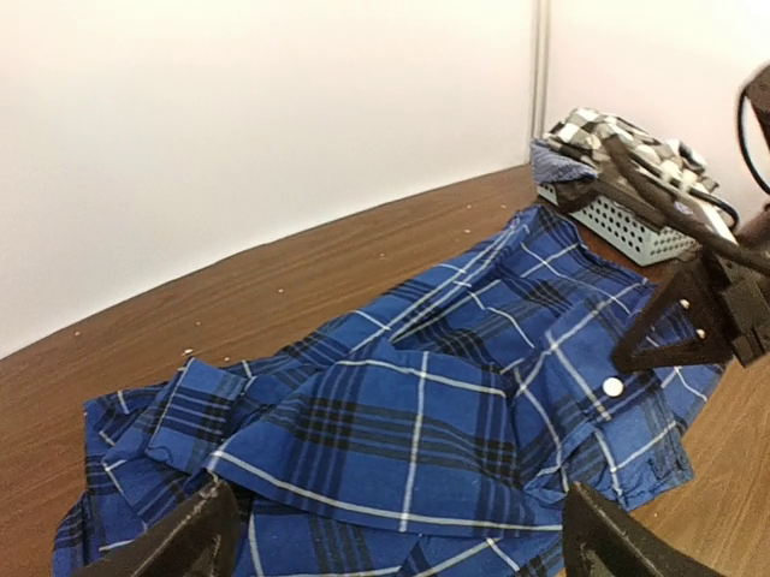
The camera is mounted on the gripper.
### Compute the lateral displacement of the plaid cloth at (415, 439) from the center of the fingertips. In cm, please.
right by 1.2

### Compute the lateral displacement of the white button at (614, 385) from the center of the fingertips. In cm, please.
right by 14.6

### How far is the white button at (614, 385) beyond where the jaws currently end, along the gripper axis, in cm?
13.6

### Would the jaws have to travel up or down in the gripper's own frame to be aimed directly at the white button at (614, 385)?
down

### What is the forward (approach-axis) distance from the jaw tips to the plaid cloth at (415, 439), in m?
0.142

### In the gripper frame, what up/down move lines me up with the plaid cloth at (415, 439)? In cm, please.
down by 11.1

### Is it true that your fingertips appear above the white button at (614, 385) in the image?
no

